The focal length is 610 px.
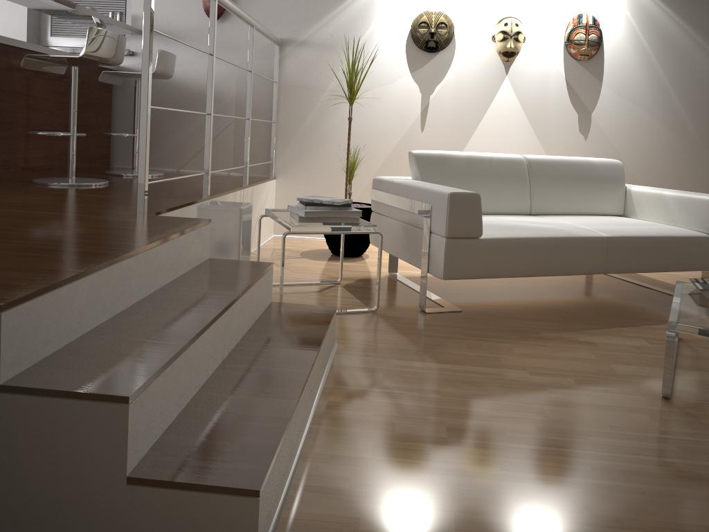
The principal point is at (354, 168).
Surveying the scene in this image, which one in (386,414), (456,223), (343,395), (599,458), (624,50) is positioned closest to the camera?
(599,458)

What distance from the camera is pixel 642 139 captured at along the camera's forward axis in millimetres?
4377

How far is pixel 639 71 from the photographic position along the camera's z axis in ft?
14.3

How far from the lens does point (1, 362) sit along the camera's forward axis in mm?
1128

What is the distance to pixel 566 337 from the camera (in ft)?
8.39

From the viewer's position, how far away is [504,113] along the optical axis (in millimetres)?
4453

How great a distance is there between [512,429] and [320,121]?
10.3 ft

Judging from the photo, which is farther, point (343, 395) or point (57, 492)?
point (343, 395)

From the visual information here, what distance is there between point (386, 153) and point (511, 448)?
10.1 feet

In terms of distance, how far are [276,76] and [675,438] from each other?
3.53 metres

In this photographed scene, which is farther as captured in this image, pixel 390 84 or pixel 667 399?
pixel 390 84

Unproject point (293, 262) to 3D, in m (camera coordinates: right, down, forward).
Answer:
(-0.37, 0.58, 3.72)

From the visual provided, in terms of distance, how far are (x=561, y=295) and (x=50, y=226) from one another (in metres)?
2.52

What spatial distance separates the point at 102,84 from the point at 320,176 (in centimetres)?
174

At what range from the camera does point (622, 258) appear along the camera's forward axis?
298cm

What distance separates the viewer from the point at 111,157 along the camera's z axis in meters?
4.73

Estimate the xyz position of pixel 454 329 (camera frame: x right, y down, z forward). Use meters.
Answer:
(0.43, 0.68, 2.58)

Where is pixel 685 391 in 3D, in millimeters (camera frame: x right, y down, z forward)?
(1116, 748, 2043)

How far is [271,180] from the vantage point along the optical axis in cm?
448

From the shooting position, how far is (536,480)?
145 centimetres

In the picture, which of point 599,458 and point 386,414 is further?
point 386,414

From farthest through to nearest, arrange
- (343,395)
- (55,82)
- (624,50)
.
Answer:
(624,50), (55,82), (343,395)

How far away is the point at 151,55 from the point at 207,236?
72cm
